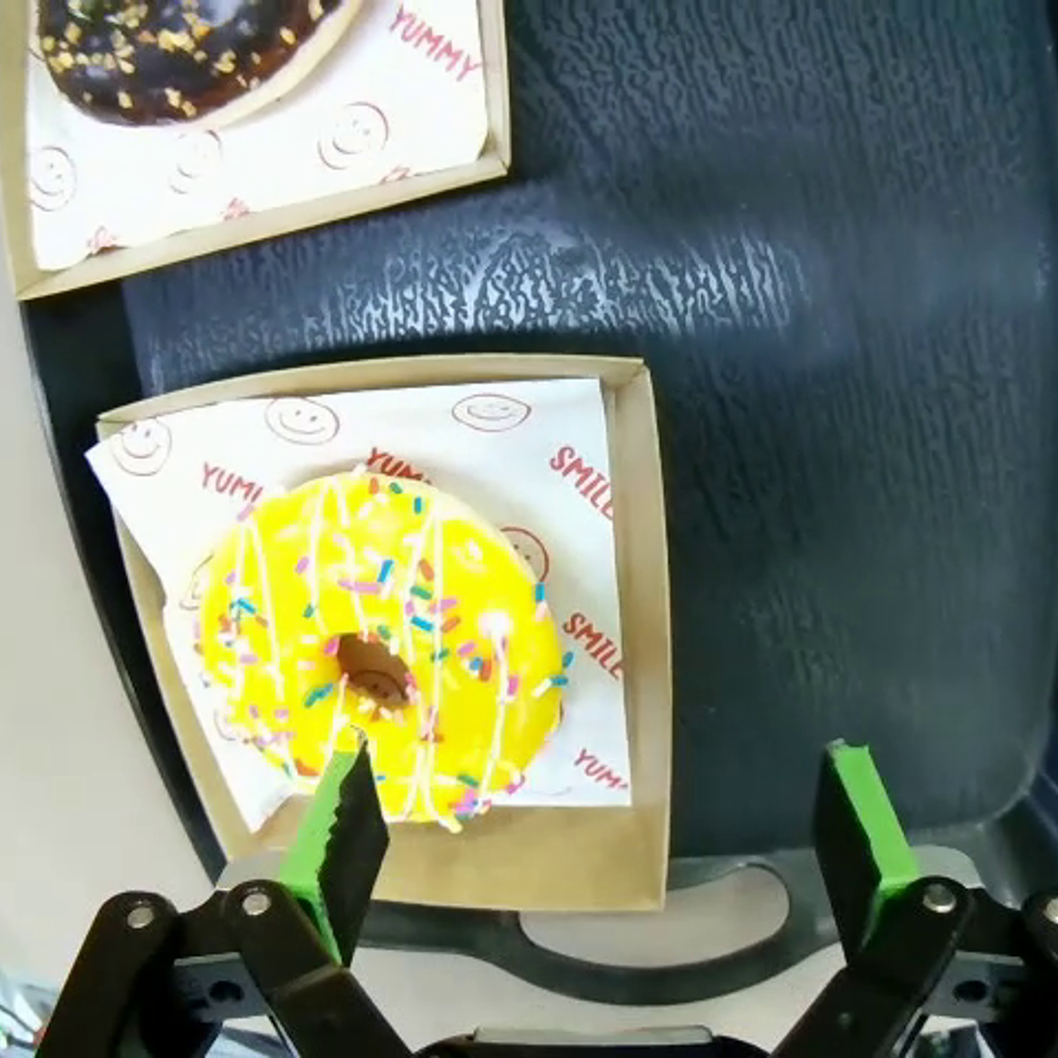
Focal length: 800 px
Which of the chocolate donut near column 131, row 60 or the yellow donut near column 355, row 560 has the larger y coordinate if y increases downward in the image?
=> the yellow donut
To push the chocolate donut near column 131, row 60 closer to the yellow donut near column 355, row 560, which way in the camera image should the gripper shove it, left or right?
=> right
If I exchange the positions of the yellow donut near column 355, row 560 and the chocolate donut near column 131, row 60, which way does the yellow donut near column 355, row 560 travel in this photo, left or right?
=> left
Tearing strips off a print of this image starting at its bottom, which of the yellow donut near column 355, row 560 or the chocolate donut near column 131, row 60 is torn away first?
=> the yellow donut
